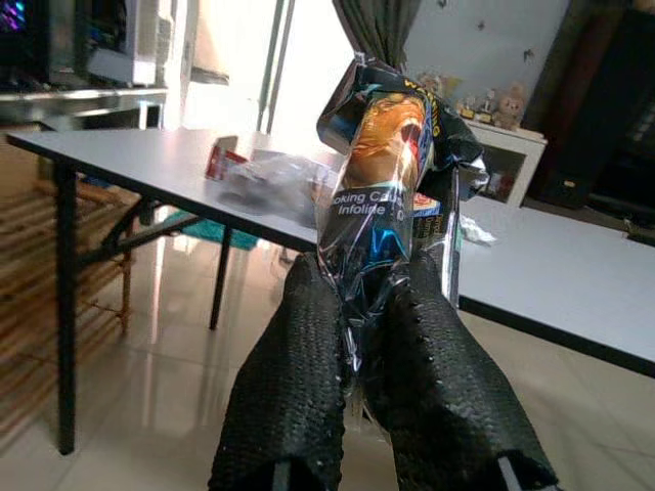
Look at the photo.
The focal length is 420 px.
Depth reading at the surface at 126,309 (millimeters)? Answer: 1159 mm.
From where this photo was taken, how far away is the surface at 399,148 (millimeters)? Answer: 106 mm.
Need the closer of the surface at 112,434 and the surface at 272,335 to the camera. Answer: The surface at 272,335.
